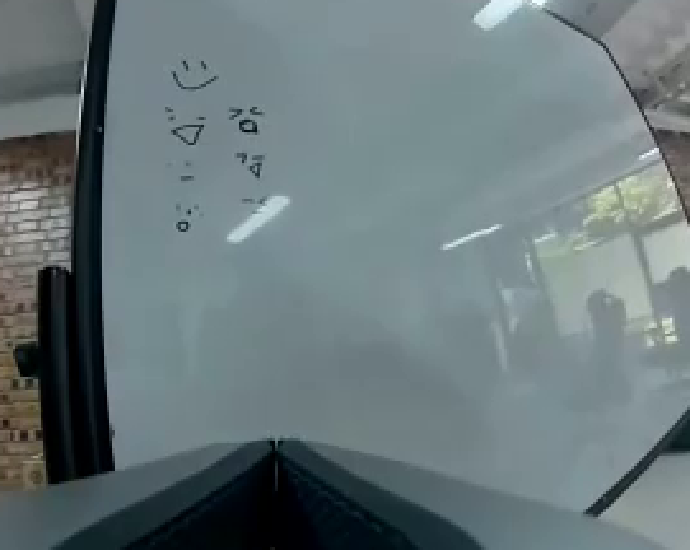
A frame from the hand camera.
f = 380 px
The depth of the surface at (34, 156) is 56.8 inches.
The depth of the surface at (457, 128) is 15.1 inches.
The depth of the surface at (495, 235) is 14.6 inches.
